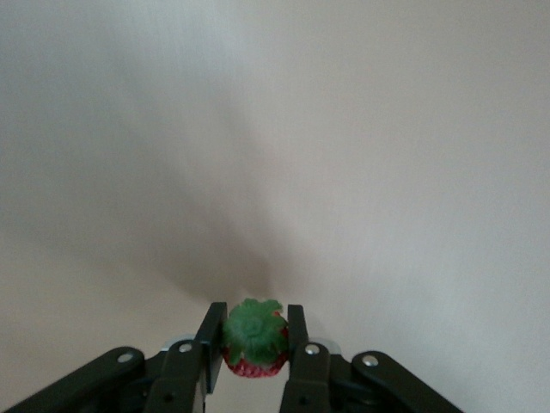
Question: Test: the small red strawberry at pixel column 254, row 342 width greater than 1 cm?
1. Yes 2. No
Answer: 1.

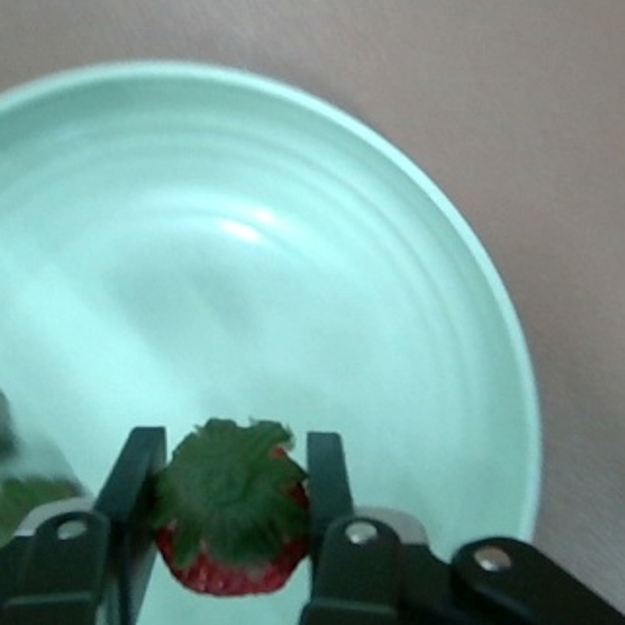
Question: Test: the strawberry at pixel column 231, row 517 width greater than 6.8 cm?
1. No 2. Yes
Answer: 1.

